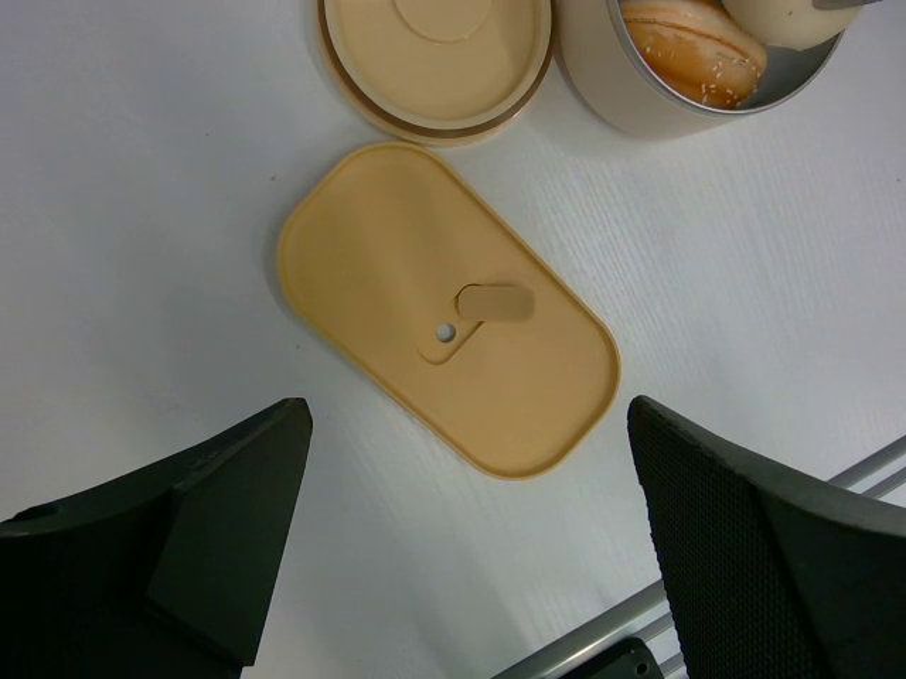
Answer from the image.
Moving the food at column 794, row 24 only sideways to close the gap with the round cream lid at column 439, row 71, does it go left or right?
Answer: Left
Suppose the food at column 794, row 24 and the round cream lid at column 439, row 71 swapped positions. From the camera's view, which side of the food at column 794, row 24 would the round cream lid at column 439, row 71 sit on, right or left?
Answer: Right
